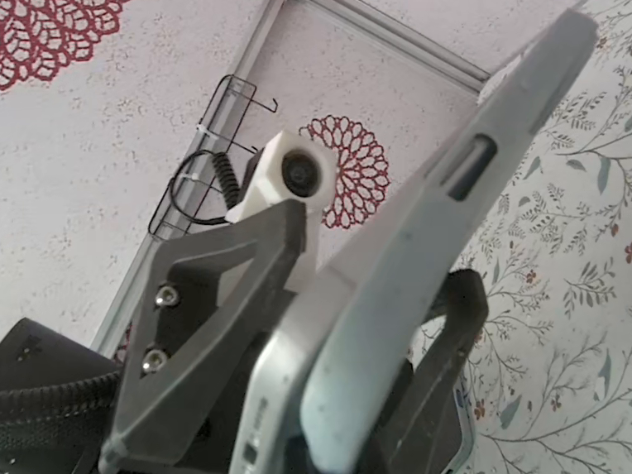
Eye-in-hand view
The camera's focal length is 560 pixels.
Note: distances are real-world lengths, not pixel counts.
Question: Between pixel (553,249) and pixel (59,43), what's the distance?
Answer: 70.9 cm

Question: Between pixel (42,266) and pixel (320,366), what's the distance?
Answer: 76.2 cm

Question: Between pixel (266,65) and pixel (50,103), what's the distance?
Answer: 31.5 cm

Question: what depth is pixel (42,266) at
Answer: 75.2 cm

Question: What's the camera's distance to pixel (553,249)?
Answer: 52.1 cm

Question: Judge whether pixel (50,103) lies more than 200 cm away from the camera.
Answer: no

